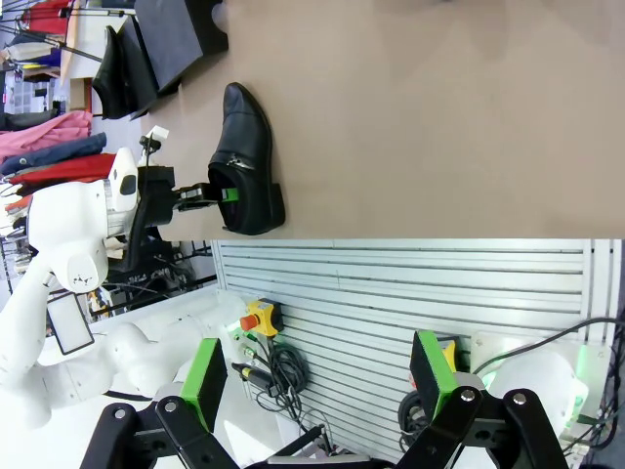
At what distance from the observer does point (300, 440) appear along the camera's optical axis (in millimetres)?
664

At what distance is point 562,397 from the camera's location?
0.389 metres

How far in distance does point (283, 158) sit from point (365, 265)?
25.9cm

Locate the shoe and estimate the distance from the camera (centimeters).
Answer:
(244,161), 54.4 centimeters

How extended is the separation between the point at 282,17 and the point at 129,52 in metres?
0.485

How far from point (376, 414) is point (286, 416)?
386 mm

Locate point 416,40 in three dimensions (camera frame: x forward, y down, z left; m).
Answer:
(0.362, -0.239, -0.124)

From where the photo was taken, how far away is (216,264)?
110.1 centimetres

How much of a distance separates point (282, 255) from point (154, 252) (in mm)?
2775

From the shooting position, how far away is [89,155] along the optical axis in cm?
174.5

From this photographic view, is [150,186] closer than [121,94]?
Yes

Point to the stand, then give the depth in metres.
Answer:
(176, 38), 0.594 metres

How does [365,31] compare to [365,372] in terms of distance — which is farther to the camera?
[365,372]

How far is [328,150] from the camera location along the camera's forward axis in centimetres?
50.0

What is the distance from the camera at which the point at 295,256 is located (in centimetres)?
82.2

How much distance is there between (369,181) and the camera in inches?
18.25

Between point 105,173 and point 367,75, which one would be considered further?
point 105,173

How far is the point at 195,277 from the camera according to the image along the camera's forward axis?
3.176 m

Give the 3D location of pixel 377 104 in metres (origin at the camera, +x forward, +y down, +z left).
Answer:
(0.424, -0.176, -0.084)
